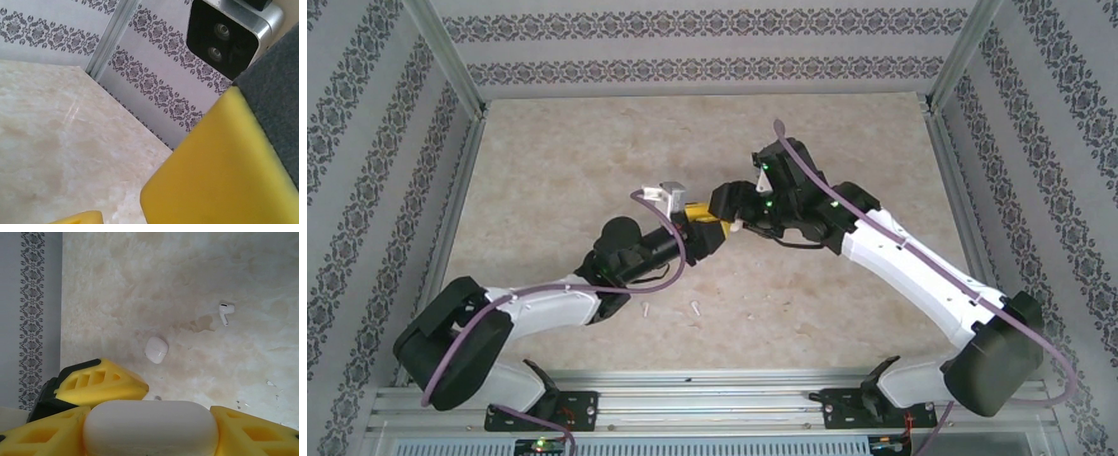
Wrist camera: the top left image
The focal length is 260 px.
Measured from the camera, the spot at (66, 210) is 348 millimetres away.
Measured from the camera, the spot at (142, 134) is 648 millimetres away.
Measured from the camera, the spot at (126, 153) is 540 millimetres away.
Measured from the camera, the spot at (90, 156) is 472 millimetres away.
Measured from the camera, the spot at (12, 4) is 552 millimetres away.
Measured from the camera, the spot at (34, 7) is 590 millimetres away.
